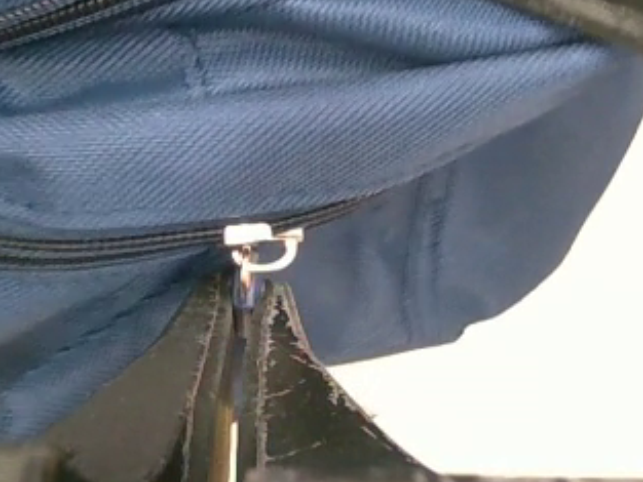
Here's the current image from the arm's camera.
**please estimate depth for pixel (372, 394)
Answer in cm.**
28.5 cm

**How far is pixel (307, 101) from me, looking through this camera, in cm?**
10.1 cm

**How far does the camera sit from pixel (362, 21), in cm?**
10.1 cm

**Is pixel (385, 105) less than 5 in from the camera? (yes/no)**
yes

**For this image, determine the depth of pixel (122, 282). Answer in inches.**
4.9 in

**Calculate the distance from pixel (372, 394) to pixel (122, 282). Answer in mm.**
175 mm

